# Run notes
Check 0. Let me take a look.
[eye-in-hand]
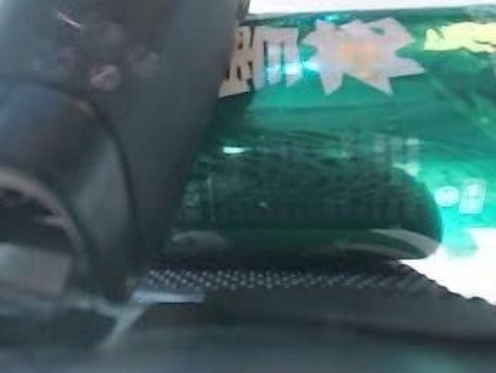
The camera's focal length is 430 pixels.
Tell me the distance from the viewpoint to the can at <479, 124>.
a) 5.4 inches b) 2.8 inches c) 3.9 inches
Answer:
b
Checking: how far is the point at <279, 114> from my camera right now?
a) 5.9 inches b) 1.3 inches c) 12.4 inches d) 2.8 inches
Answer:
d
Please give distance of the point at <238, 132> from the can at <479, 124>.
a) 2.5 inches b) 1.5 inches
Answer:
b
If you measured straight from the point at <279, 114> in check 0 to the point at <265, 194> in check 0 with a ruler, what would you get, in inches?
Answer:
0.5 inches
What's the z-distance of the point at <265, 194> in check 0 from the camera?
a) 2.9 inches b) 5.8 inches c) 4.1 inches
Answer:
a
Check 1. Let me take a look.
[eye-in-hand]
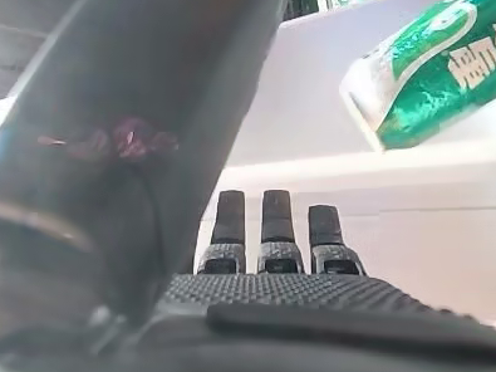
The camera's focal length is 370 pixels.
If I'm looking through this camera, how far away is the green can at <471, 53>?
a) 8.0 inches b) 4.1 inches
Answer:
a
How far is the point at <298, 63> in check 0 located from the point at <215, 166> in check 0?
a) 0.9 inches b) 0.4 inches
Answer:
a
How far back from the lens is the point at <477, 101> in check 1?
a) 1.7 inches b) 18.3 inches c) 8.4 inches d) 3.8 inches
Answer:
c
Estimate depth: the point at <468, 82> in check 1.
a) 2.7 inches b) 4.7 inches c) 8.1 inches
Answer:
c
